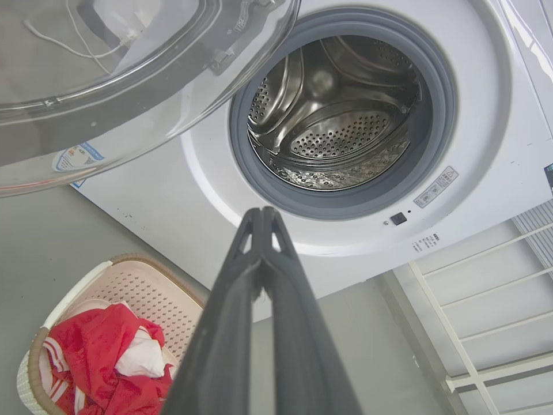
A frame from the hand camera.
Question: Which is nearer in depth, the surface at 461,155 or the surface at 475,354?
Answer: the surface at 461,155

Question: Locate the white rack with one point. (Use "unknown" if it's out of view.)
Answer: 534,300

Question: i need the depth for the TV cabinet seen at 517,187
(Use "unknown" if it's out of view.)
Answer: unknown

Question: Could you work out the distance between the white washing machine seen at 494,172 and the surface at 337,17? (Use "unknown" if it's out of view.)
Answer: approximately 33.9 cm

